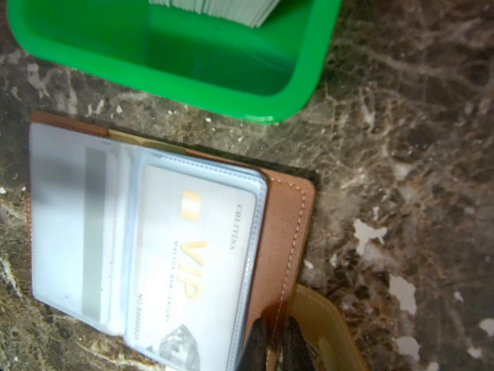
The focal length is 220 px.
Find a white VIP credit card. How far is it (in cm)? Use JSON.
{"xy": [193, 233], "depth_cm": 9.5}
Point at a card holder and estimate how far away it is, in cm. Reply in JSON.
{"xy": [289, 195], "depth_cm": 8.6}
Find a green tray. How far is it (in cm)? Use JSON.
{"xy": [234, 70], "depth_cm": 8.9}
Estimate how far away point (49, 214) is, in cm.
11.9
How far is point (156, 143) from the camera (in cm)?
10.4
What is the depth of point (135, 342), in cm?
11.3
